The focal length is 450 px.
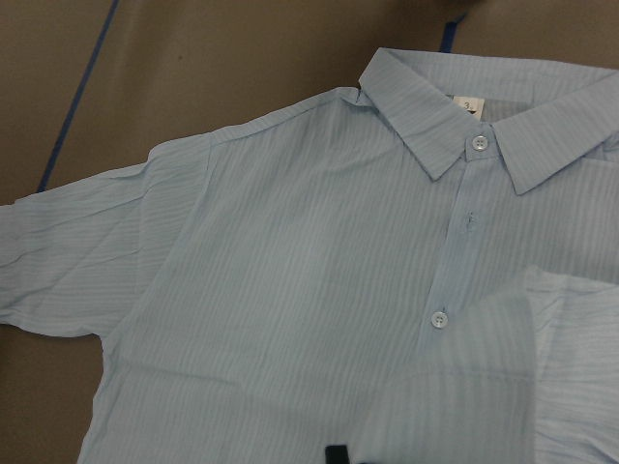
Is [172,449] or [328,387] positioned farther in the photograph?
[172,449]

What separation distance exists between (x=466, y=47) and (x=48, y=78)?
1.546 feet

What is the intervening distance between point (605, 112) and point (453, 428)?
27.9 centimetres

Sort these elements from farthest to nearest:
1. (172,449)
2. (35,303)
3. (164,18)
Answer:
1. (164,18)
2. (35,303)
3. (172,449)

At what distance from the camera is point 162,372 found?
1.302ft

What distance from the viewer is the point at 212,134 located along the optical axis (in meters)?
0.446

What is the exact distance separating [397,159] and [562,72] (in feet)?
0.486

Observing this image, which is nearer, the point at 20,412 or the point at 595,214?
the point at 595,214

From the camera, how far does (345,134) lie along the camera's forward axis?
40.6cm

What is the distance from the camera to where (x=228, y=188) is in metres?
0.427

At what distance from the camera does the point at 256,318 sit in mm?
384

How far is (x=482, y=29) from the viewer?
39.3cm

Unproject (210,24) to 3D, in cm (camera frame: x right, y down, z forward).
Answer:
(-10.9, -22.3, 48.3)

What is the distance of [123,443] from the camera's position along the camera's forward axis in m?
0.391

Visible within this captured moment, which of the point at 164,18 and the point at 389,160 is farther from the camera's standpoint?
the point at 164,18

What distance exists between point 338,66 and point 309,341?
25.7cm

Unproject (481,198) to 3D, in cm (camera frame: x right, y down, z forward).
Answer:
(13.6, -2.6, 35.8)

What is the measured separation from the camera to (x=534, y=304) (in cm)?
32.7

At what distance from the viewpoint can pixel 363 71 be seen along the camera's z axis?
16.41 inches

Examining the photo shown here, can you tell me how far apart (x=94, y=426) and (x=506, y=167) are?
0.422 m

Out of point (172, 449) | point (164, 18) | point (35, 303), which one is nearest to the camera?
point (172, 449)

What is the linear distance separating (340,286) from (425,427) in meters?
0.179

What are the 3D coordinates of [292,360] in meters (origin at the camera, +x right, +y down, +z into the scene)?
(-0.015, 0.106, 0.366)
